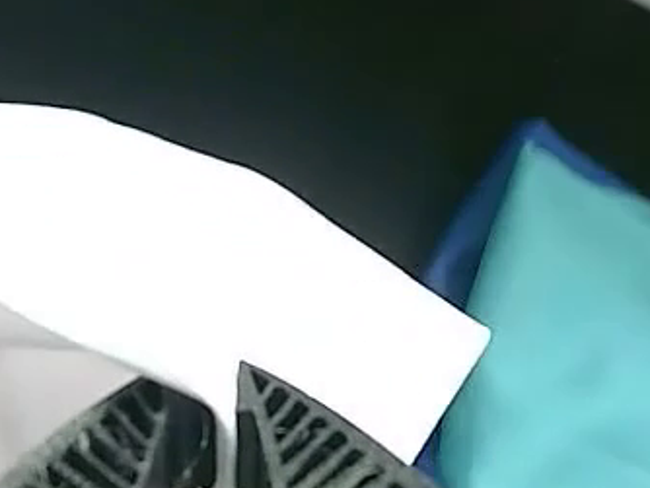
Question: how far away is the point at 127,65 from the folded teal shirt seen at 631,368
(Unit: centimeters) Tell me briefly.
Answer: Around 25.0 centimeters.

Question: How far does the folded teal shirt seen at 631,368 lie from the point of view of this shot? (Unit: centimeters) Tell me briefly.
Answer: Close to 35.7 centimeters.

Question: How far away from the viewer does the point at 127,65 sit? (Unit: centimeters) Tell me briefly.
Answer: The depth is 39.1 centimeters.

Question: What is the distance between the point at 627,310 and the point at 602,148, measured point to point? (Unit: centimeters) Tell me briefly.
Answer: Just about 10.4 centimeters.

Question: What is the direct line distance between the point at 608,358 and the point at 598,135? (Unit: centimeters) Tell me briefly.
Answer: Roughly 13.3 centimeters.

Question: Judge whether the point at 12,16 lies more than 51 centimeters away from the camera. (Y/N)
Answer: N.

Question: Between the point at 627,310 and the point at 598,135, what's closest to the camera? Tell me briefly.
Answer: The point at 627,310, I think.

